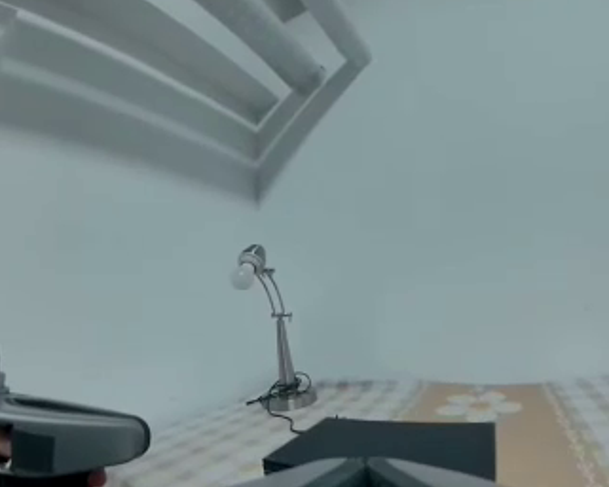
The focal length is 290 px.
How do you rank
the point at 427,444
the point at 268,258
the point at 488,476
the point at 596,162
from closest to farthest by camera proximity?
1. the point at 488,476
2. the point at 427,444
3. the point at 596,162
4. the point at 268,258

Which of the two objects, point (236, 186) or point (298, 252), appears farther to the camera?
point (236, 186)

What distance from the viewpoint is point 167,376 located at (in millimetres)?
708

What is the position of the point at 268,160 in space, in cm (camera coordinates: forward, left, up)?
(119.1, 14.8, 33.7)

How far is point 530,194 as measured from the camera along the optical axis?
0.612 meters

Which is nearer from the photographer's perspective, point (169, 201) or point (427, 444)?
point (427, 444)

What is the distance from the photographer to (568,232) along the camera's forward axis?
1.763 feet

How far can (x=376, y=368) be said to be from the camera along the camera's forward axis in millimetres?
765

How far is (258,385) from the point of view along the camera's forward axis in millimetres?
923

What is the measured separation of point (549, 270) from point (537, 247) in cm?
6.5

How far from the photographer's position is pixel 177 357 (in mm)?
751

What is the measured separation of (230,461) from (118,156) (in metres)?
0.827

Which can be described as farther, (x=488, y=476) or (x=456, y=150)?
(x=456, y=150)

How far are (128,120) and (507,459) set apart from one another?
1.190 meters

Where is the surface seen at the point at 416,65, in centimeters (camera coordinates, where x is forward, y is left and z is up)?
(88.6, -34.4, 62.1)

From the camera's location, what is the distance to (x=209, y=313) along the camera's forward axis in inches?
34.54

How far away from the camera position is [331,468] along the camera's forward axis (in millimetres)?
78

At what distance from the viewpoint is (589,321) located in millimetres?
460

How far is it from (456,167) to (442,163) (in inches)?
1.62

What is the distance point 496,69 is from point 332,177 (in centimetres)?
62.4

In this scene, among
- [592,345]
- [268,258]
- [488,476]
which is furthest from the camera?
[268,258]

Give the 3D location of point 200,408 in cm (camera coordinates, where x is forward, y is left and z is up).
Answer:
(73.8, 32.6, -46.1)

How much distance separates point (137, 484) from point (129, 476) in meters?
0.040
